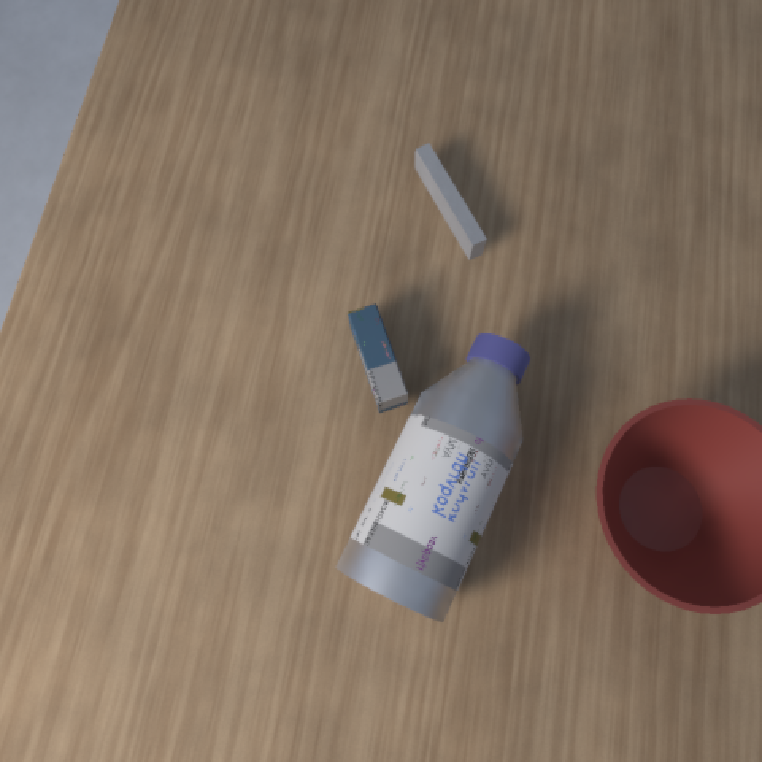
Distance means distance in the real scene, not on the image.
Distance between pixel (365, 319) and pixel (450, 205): 0.086 meters
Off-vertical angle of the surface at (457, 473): 80 degrees
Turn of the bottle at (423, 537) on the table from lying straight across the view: 64 degrees
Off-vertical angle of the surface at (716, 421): 26 degrees
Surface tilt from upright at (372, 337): 90 degrees
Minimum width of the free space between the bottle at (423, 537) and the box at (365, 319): 0.006 meters
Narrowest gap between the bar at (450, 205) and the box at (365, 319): 0.065 meters
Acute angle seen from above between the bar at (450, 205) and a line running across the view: 63 degrees
